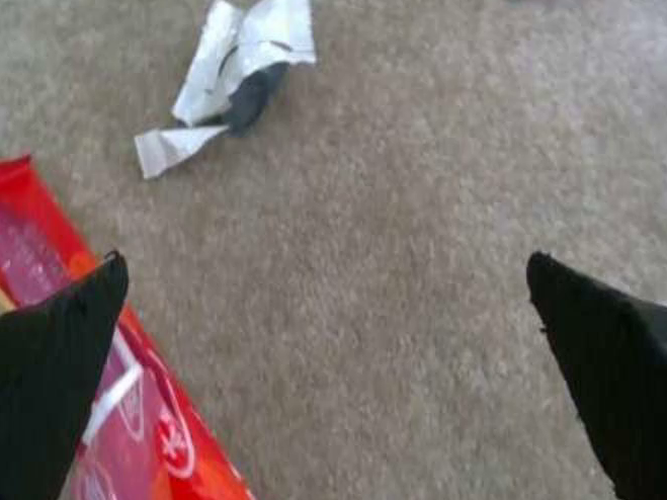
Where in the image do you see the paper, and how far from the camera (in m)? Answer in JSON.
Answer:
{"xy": [239, 62], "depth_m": 0.244}

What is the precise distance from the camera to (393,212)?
0.25 meters

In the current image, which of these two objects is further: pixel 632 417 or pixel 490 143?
pixel 490 143

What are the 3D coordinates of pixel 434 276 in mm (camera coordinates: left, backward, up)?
(-47, -238, -9)

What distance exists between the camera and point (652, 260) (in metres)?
0.26

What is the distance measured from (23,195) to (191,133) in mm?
79

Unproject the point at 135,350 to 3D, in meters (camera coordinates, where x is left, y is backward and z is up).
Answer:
(0.078, -0.187, -0.030)

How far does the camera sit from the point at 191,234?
0.746ft

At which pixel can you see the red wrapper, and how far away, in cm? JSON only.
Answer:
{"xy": [148, 419], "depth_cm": 17.3}

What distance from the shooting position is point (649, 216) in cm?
27.4

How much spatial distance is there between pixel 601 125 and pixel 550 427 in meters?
0.14

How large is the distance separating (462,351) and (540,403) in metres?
0.04

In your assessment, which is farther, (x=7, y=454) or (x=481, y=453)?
(x=481, y=453)

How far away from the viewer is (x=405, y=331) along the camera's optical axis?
22.6 centimetres

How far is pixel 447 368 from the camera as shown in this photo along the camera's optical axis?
222 millimetres

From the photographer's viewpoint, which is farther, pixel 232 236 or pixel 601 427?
pixel 232 236

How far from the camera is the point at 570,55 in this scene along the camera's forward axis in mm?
310

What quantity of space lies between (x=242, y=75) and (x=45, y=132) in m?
0.10

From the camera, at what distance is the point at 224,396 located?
0.20 metres
